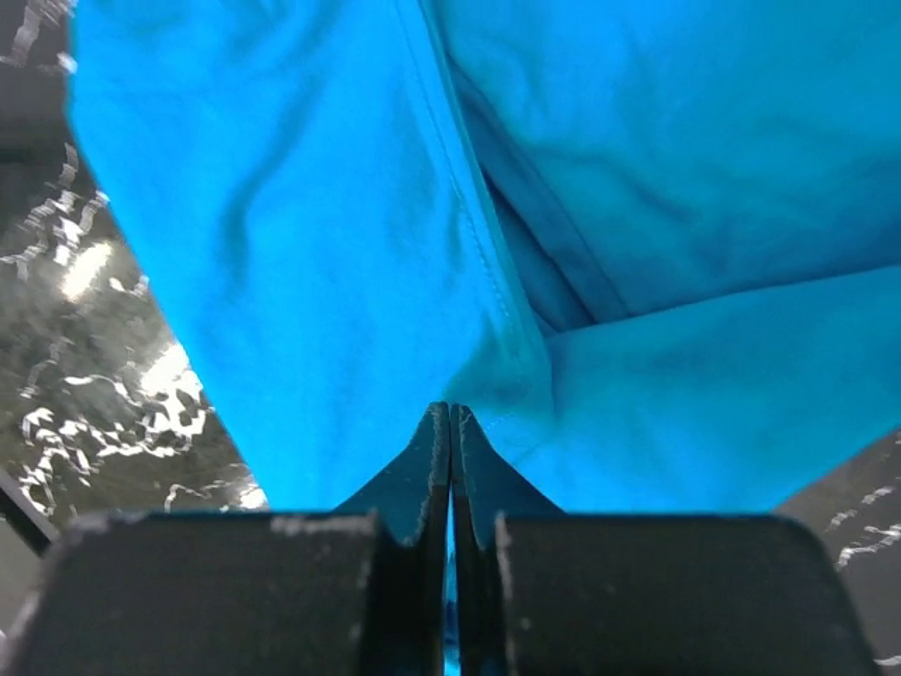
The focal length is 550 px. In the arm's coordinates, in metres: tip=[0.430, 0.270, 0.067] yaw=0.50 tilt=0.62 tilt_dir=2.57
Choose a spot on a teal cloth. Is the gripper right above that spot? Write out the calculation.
Teal cloth: pixel (601, 224)
Going straight down, the gripper lands at: (460, 402)
Error right in the picture ~ 0.033 m
Error up in the picture ~ 0.047 m
Picture right, in the arm's axes = (cos(yaw), sin(yaw)) = (cos(0.50), sin(0.50)) = (0.878, 0.479)
Picture up, in the arm's axes = (-sin(yaw), cos(yaw)) = (-0.479, 0.878)
Move = error right * picture right + error up * picture up = 0.033 * (0.878, 0.479) + 0.047 * (-0.479, 0.878) = (0.006, 0.057) m
Target = tip + move = (0.430, 0.270) + (0.006, 0.057) = (0.436, 0.327) m
Distance to move = sqrt(0.006**2 + 0.057**2) = 0.057 m
Lined up (within 0.02 m)? 0.057 >= 0.02, so no
